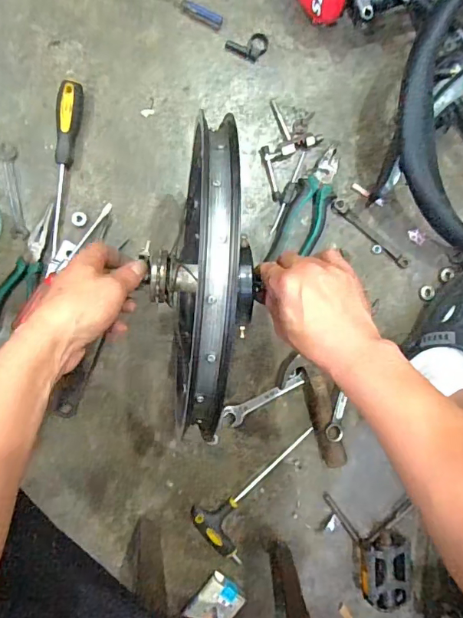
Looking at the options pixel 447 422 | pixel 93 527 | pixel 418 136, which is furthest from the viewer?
pixel 93 527

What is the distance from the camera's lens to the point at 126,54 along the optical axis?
599 millimetres

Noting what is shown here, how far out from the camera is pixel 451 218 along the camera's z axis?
0.60 meters

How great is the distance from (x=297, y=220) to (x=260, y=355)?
197mm

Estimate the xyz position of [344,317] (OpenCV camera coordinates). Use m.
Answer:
(0.097, 0.007, 0.391)

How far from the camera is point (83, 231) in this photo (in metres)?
0.59

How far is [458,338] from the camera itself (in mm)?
576

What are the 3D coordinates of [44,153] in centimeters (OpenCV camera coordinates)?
(-23.9, -19.8, 58.3)

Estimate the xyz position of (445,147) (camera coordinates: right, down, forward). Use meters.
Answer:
(0.311, -0.234, 0.662)

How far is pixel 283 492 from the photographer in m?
0.65

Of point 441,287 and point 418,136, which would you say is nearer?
point 418,136

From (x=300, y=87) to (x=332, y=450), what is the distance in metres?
0.51

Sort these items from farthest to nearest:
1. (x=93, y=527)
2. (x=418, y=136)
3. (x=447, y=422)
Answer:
(x=93, y=527)
(x=418, y=136)
(x=447, y=422)

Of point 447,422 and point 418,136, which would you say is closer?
point 447,422

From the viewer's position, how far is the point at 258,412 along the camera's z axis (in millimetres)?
646

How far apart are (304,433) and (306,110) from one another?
0.45m

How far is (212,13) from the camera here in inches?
23.65

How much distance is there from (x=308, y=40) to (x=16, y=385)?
0.58 m

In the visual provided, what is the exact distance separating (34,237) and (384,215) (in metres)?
0.48

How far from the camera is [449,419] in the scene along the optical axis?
12.32 inches

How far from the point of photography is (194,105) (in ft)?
2.02

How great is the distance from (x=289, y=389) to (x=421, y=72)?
428mm

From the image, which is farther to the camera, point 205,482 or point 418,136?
point 205,482
